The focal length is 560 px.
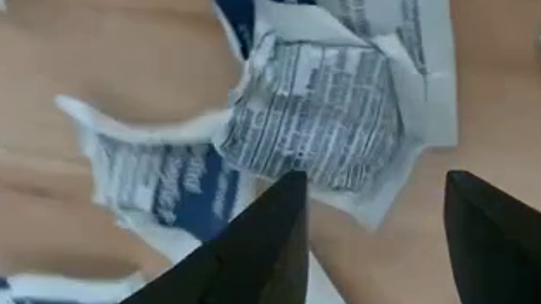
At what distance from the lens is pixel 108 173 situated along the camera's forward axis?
0.440 feet

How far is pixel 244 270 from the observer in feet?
0.229

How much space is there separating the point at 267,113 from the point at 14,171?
0.075m

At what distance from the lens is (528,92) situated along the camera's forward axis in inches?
3.91

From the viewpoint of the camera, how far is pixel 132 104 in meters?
0.126

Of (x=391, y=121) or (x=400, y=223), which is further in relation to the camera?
(x=400, y=223)

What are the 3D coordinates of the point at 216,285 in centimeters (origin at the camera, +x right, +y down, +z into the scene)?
(-0.6, 1.5, 6.6)

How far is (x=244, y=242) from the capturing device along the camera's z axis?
0.254 feet

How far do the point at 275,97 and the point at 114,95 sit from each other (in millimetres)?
40

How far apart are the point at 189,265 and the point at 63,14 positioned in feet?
0.227

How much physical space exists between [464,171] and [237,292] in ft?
0.185

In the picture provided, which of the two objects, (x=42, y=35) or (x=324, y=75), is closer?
(x=324, y=75)

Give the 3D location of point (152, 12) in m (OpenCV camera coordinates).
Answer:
(-0.023, -0.027, 0.111)

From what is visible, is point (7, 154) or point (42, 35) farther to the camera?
point (7, 154)

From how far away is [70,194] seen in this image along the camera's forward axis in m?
0.148

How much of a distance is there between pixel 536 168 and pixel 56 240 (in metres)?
0.123

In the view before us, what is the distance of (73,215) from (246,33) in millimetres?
74

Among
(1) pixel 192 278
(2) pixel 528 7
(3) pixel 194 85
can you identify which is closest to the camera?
(1) pixel 192 278

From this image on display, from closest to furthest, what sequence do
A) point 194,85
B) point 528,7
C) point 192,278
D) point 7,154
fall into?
1. point 192,278
2. point 528,7
3. point 194,85
4. point 7,154

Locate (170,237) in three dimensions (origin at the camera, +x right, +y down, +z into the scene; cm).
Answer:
(-2.4, 2.0, 14.3)

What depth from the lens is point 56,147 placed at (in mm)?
140

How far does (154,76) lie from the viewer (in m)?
0.120

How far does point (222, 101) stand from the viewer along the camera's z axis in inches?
4.70
